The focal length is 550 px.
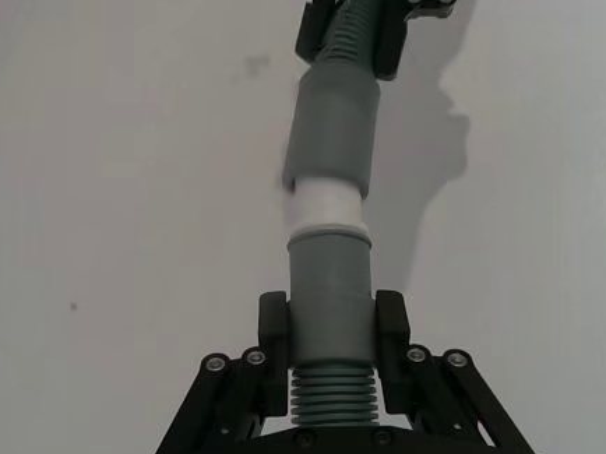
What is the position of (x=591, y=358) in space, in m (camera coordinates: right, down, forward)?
(0.131, 0.060, 0.244)

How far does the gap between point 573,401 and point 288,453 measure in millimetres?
177

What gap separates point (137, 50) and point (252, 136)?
6.07 inches

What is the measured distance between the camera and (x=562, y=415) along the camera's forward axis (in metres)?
0.235

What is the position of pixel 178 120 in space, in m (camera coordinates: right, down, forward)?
(-0.089, -0.075, 0.394)

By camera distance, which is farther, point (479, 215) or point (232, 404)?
point (479, 215)

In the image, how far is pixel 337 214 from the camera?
0.169 meters

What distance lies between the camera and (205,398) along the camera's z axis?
13.8cm

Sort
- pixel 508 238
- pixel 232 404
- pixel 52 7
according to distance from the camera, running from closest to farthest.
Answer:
pixel 232 404 < pixel 508 238 < pixel 52 7

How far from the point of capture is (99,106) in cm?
42.9

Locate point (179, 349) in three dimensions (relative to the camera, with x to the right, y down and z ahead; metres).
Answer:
(-0.068, 0.068, 0.302)

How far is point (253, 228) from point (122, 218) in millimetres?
99

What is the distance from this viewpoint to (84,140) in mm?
417

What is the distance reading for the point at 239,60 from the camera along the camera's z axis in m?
0.405

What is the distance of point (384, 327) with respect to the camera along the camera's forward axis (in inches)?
6.13

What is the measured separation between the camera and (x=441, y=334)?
26.2 centimetres

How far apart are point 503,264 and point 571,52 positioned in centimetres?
13.7

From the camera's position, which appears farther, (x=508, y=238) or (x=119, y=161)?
(x=119, y=161)

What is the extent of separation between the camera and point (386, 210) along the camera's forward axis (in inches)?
11.88

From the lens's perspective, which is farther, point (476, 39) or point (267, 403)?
point (476, 39)

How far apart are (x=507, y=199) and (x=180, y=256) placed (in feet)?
0.624

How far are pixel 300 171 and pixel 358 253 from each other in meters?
0.033

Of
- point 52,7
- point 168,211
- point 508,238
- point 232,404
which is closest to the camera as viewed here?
point 232,404
